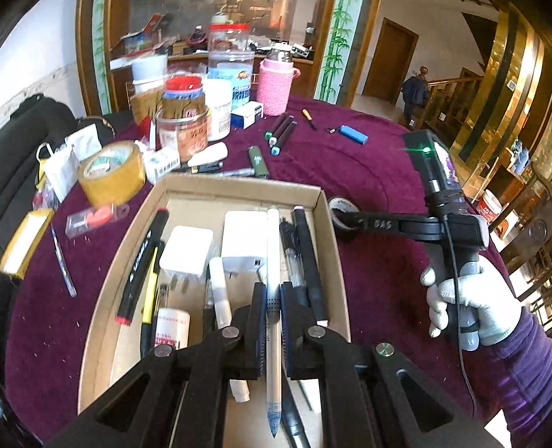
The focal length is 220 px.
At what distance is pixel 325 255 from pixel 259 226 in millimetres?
73

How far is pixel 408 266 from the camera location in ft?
0.845

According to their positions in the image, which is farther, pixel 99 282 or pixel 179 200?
pixel 179 200

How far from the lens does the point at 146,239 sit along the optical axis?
0.210 meters

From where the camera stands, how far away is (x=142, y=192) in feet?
0.900

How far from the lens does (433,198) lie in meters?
0.153

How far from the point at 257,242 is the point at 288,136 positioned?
29.5 cm

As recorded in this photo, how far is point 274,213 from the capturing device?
0.160 meters

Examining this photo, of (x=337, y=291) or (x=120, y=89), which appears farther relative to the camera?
(x=120, y=89)

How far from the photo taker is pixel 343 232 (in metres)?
0.278

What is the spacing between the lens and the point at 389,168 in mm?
422

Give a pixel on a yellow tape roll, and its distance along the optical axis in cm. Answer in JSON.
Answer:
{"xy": [112, 172], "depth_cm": 22.4}

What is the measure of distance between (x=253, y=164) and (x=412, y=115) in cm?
352.9

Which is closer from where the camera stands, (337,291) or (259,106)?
(337,291)

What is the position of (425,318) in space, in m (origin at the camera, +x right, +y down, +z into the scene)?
(0.187, 0.115, 0.208)

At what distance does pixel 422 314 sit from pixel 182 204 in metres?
0.337

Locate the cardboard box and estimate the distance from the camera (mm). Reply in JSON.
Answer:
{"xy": [326, 219], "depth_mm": 233}

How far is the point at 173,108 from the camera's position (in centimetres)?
25.5

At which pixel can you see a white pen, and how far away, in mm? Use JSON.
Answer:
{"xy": [274, 247], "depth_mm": 137}

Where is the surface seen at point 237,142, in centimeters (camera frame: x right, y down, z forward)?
(-7.2, -15.3, 39.0)
